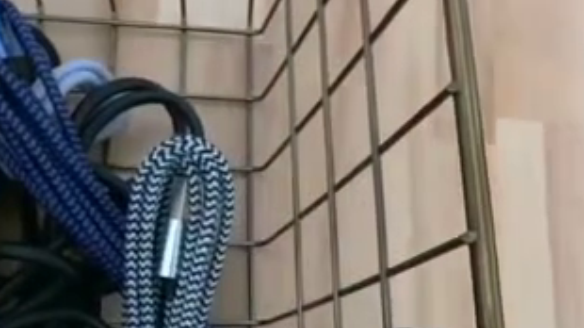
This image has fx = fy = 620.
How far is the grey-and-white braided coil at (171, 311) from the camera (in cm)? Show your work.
Real size ≈ 2.2 cm
Edges: (124, 305), (208, 317)
Size in the image = √((208 − 124)² + (317 − 305)²) = 85 px
Distance from the camera = focal length × real size / size in the image = 620 × 2.2 / 85 = 16.0 cm
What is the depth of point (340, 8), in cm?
24.9
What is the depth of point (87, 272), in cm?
18.0
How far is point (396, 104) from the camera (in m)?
0.245
